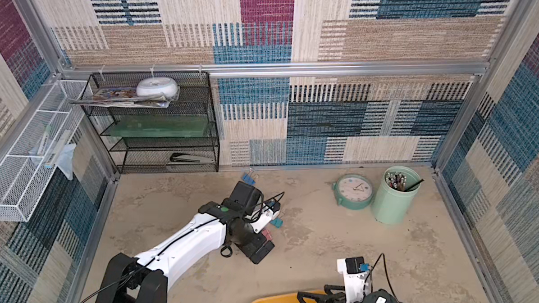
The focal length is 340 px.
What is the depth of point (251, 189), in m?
0.737
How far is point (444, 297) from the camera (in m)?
0.920
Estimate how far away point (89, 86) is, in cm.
91.9
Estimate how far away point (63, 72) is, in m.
0.930
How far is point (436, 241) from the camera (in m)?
1.031
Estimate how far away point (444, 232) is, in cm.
106.3
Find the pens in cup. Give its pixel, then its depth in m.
(399, 182), 0.951 m
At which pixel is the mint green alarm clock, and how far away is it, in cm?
(350, 192), 112.5 cm
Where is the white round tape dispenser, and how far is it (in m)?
(153, 88), 0.908 m
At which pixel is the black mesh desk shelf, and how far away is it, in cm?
(149, 122), 104.8 cm
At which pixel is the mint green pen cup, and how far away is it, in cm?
(392, 202), 99.0 cm
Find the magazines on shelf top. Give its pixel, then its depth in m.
(122, 96), 0.933 m
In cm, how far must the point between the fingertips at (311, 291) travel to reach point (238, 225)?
23.1
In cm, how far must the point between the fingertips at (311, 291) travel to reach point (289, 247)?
27.7
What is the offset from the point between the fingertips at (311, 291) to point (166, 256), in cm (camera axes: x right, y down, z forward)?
-25.6, -11.5, -22.7
